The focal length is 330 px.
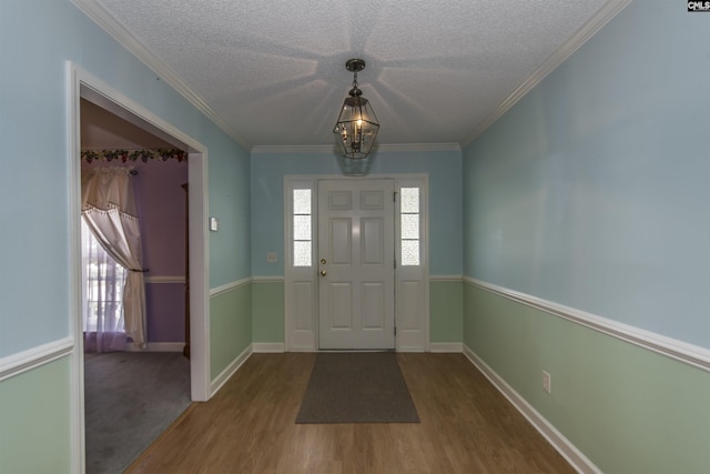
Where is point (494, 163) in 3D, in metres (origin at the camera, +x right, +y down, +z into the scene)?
(1.29, -0.68, 3.10)

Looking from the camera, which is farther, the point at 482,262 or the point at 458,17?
the point at 482,262

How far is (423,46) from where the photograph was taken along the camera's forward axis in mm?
1952

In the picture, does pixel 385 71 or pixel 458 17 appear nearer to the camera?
pixel 458 17

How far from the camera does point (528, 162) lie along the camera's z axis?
246 cm

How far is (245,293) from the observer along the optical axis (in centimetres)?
386

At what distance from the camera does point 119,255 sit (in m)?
3.97

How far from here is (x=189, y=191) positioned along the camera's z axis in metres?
2.80

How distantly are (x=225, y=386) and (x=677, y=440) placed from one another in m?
3.10

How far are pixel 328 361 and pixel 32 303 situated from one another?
283 cm

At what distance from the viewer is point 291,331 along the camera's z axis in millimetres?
4059

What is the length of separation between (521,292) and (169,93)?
294 cm

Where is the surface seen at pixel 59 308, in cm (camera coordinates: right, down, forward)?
(-127, 30, 143)

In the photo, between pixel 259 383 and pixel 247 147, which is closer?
pixel 259 383

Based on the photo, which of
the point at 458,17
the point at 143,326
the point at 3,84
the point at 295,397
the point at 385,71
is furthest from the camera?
the point at 143,326

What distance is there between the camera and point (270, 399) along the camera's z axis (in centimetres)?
285

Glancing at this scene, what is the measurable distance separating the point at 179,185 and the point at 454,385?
379 cm

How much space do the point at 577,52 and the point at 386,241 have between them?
2.56 meters

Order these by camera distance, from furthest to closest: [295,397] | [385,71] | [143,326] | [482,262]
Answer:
[143,326] → [482,262] → [295,397] → [385,71]

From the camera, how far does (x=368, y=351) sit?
4039mm

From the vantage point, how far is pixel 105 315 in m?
4.04

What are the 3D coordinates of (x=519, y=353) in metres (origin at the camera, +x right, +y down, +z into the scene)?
(1.29, 0.91, 2.61)

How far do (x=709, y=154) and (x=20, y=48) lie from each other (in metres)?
2.57
